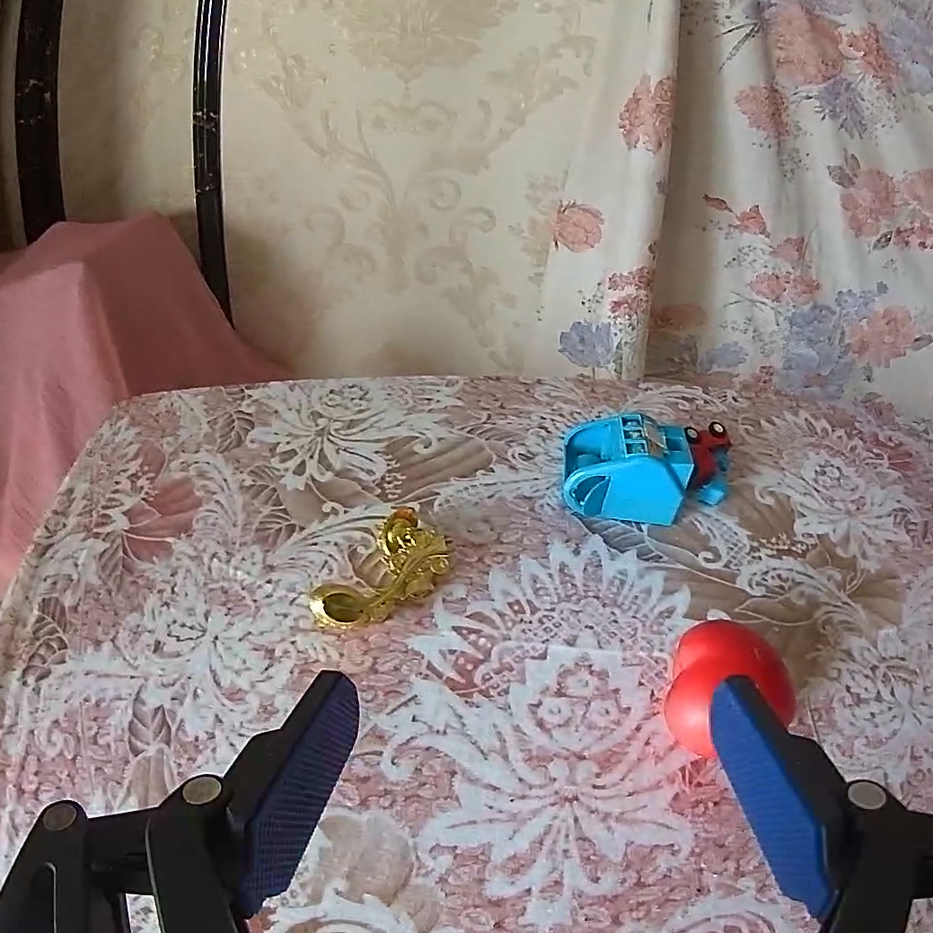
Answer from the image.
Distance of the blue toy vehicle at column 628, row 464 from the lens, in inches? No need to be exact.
The blue toy vehicle at column 628, row 464 sits about 13 in away.

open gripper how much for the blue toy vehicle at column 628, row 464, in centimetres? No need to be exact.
Somewhere near 9 cm.

